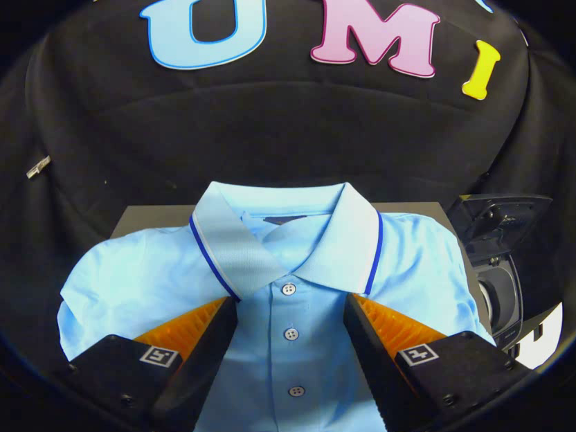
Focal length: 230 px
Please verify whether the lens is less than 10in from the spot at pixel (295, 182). No.
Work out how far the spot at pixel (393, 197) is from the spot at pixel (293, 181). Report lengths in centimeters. 41.2
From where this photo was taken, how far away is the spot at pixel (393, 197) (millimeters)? 816
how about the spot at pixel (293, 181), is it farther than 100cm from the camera No.
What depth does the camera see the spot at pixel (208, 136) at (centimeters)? 54.3
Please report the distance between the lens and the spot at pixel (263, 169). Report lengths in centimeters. 65.9
